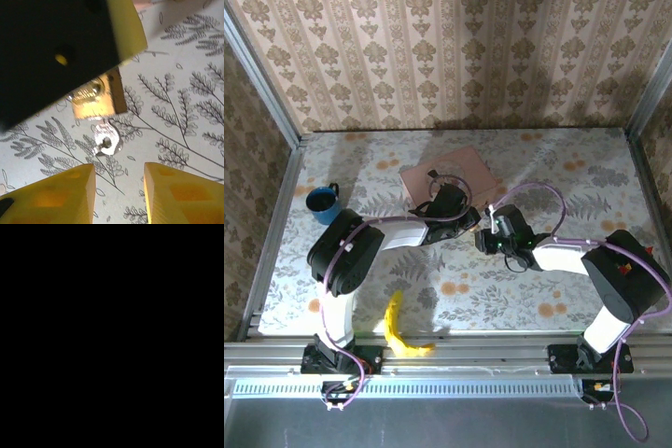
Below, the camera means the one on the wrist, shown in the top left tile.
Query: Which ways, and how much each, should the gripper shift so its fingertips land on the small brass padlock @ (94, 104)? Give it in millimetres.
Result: Left by 11 millimeters / up by 28 millimeters / forward by 12 millimeters.
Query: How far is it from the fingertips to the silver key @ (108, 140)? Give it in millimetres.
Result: 40 millimeters.
